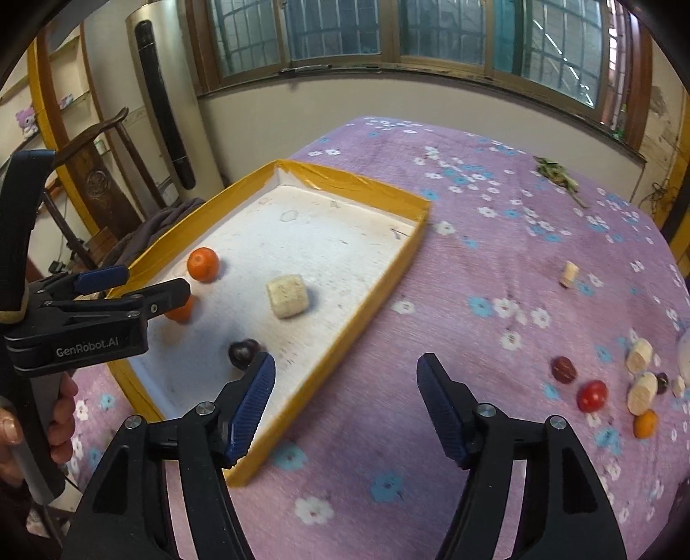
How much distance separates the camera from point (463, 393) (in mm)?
82

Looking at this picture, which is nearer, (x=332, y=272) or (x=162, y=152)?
(x=332, y=272)

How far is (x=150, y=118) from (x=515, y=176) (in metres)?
1.963

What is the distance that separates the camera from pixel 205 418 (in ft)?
0.224

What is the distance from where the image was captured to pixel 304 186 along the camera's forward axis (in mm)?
344

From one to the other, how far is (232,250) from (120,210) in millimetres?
727

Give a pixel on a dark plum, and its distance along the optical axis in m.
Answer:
[244, 353], 0.185 m

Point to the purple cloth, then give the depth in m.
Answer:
(496,259), 0.251 m

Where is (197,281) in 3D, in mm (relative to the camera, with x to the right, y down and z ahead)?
(-156, -7, 255)

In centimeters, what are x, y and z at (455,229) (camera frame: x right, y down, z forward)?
(12.8, -6.6, 27.9)

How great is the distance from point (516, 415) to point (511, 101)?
1251mm

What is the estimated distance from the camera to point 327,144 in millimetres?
471

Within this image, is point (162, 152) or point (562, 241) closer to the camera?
point (562, 241)

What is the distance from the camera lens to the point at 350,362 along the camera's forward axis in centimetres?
19.9

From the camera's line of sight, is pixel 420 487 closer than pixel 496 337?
Yes

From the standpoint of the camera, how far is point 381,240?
28.1 centimetres

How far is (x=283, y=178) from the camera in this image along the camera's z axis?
355 millimetres

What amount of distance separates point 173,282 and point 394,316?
0.173 meters

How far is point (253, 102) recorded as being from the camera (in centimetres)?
129.5
